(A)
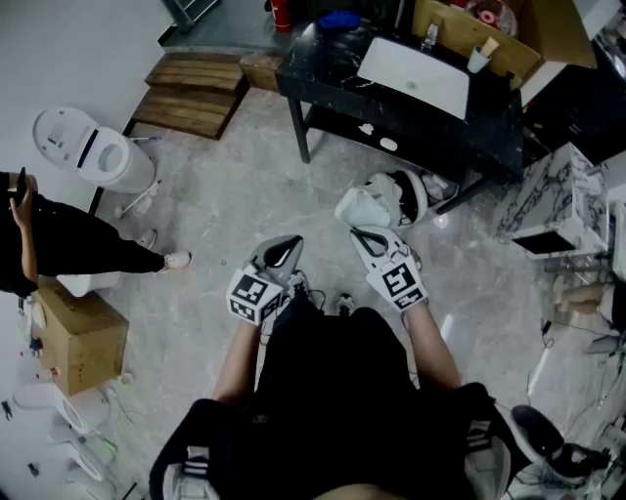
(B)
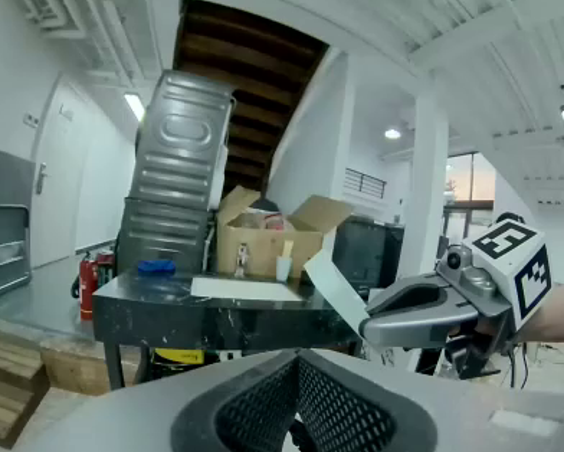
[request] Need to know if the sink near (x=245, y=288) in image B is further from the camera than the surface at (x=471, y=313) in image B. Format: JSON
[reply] {"result": true}
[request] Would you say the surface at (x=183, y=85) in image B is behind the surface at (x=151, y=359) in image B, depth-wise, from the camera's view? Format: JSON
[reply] {"result": true}
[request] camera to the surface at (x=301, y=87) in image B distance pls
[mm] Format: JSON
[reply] {"result_mm": 1952}
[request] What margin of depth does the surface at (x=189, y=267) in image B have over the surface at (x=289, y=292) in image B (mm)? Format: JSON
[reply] {"result_mm": 379}
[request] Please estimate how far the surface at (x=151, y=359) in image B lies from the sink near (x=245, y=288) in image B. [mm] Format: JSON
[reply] {"result_mm": 625}
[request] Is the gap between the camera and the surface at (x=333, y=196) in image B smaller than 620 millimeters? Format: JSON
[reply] {"result": false}
